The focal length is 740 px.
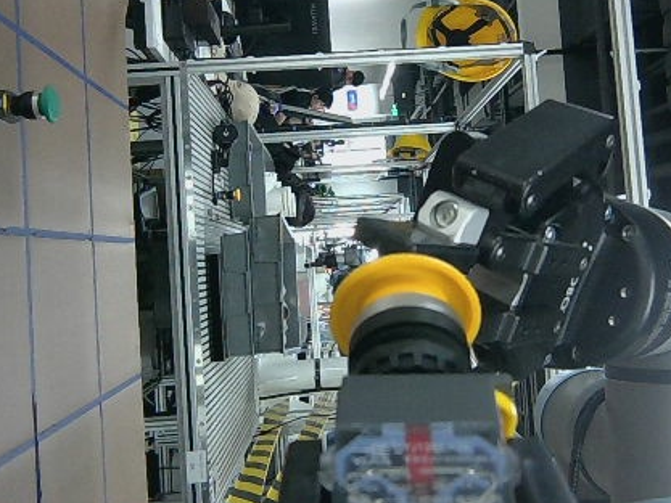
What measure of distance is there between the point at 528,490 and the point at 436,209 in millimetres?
134

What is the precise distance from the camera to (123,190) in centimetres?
128.6

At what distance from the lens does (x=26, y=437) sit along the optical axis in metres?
0.857

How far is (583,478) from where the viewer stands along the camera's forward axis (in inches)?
17.08

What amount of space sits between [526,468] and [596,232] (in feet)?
0.497

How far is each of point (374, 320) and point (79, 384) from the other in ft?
3.062

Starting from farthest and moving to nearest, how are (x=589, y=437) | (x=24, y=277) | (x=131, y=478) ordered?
(x=131, y=478), (x=24, y=277), (x=589, y=437)

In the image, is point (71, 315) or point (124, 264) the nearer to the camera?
point (71, 315)

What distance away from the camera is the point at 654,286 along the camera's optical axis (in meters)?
0.289

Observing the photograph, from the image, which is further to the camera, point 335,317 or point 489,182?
point 489,182

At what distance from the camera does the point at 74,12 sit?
3.529ft

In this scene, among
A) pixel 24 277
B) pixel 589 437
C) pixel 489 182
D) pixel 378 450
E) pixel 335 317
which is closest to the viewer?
pixel 378 450

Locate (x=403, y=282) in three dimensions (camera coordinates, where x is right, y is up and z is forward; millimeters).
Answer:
(18, -8, 201)

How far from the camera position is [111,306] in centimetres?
119.9

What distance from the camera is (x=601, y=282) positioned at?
288 millimetres

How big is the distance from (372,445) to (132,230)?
125.3cm

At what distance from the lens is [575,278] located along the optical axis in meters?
0.273

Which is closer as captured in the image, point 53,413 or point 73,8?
point 53,413

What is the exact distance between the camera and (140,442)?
52.18 inches

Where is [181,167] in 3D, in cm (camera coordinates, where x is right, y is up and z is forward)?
(-35.5, 19.3, 171.6)

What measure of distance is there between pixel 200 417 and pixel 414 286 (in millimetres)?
1537

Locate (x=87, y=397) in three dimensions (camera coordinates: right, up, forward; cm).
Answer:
(-34.6, -20.4, 106.5)

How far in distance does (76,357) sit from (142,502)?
0.411 meters
